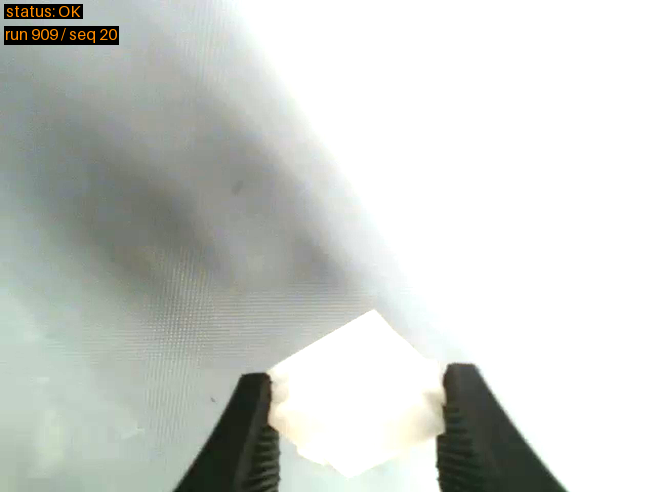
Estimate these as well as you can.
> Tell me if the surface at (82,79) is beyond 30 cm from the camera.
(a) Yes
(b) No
b
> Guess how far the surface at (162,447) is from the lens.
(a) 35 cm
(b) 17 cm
b
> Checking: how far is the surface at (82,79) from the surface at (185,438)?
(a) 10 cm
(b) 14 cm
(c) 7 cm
a
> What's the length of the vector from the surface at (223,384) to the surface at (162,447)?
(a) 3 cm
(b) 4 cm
a
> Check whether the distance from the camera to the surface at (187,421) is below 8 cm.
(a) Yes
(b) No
b
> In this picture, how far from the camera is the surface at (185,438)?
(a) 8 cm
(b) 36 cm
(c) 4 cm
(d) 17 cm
d
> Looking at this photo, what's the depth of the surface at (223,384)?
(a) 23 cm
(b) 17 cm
b
